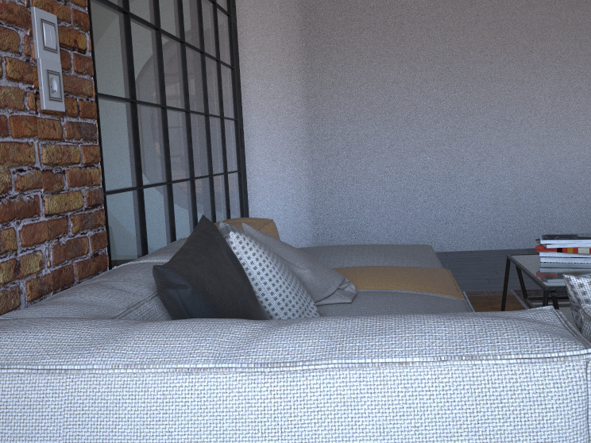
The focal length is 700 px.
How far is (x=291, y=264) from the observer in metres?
2.26

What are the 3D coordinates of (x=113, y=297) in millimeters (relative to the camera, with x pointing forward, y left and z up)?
(1516, 391, -163)

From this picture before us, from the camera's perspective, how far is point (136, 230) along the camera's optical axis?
9.87 ft

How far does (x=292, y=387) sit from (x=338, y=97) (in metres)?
5.25

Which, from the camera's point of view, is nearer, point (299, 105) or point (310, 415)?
point (310, 415)

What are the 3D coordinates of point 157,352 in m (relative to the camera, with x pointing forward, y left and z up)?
(1.06, 0.21, -0.20)

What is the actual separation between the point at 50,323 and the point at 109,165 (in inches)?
65.6

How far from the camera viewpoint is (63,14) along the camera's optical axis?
1941mm

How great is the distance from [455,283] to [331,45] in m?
3.61

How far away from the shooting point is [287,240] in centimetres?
626

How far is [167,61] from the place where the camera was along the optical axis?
3.55 meters

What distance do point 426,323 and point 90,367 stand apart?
1.65ft

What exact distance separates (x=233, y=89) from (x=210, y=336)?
422cm

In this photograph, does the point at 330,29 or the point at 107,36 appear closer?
the point at 107,36

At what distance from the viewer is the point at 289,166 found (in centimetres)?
618

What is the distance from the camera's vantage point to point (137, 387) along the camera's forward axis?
3.36 ft

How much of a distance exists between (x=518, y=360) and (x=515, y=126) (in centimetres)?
528

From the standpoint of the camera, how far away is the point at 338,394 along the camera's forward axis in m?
0.98

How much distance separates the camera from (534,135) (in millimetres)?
5902

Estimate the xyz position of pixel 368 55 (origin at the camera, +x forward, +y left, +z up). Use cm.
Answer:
(600, -62, 141)

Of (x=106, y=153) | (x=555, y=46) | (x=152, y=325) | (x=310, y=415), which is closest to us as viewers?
(x=310, y=415)

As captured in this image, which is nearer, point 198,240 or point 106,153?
point 198,240

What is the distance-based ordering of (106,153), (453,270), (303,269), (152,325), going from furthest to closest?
(453,270) > (106,153) > (303,269) > (152,325)
